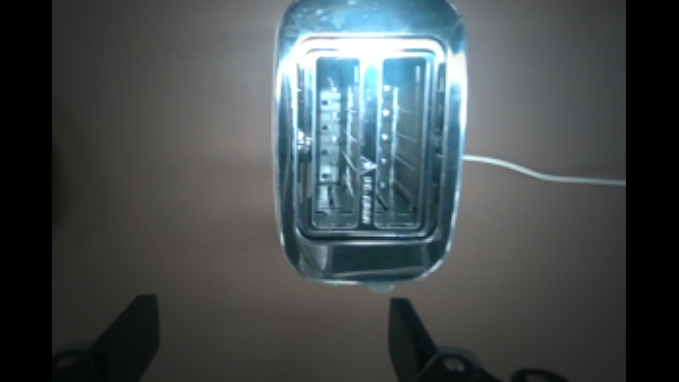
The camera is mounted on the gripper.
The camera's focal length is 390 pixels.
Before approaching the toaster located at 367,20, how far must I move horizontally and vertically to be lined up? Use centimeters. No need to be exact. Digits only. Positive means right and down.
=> [6, -15]
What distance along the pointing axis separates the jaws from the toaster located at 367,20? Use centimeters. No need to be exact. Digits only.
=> 16
